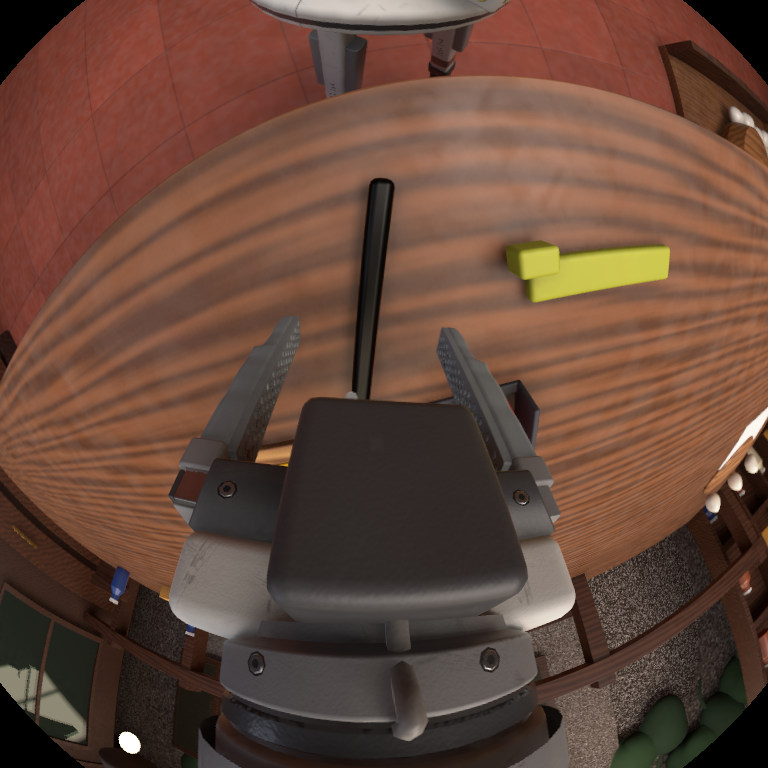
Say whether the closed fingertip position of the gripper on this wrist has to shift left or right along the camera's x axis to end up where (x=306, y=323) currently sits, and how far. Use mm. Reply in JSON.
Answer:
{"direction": "left", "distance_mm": 43}

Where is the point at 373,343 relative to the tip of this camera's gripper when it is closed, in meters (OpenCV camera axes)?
(0.001, 0.003, 0.017)

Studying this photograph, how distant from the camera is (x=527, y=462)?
8.2cm

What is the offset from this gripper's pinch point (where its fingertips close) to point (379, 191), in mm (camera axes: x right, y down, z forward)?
(6, -71, -37)

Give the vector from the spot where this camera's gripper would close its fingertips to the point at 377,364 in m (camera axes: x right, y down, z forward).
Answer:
(0.003, 0.015, 0.042)

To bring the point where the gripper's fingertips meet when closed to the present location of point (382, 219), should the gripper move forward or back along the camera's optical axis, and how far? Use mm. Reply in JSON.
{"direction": "back", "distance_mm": 28}

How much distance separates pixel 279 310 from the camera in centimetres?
18.0

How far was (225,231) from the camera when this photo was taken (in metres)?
0.14

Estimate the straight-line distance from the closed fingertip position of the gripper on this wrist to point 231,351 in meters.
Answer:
0.11

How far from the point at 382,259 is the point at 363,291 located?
22 mm

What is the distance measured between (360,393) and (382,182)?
13.6 centimetres

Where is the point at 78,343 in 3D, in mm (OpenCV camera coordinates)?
(-300, -40, 173)

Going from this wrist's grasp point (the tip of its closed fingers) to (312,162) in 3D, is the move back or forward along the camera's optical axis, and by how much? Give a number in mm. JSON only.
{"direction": "back", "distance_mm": 39}

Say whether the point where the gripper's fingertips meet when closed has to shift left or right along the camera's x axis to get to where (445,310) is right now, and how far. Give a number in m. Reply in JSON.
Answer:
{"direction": "right", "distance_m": 0.048}

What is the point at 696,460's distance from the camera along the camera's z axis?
1.263 ft

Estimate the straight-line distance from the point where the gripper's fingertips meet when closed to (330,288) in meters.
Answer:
0.04

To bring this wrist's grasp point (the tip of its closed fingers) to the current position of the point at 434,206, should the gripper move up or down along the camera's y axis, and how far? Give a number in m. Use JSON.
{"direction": "up", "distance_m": 0.073}

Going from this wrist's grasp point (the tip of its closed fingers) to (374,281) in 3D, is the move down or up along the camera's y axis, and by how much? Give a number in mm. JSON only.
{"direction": "up", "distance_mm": 29}

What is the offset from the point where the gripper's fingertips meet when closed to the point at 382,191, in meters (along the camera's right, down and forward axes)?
(0.007, -0.071, -0.037)
